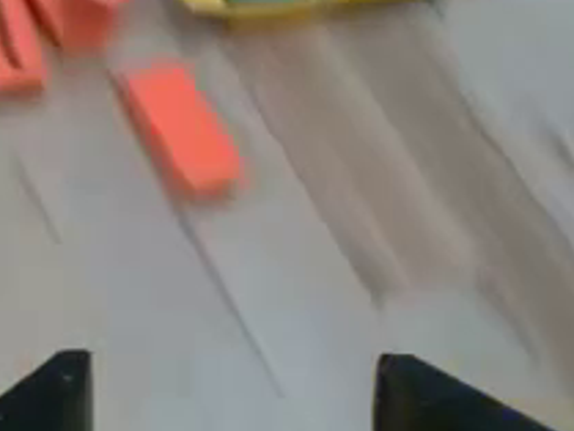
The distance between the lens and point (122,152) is 31 cm.
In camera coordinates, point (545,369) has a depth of 30 cm.
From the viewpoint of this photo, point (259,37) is 35 cm away.
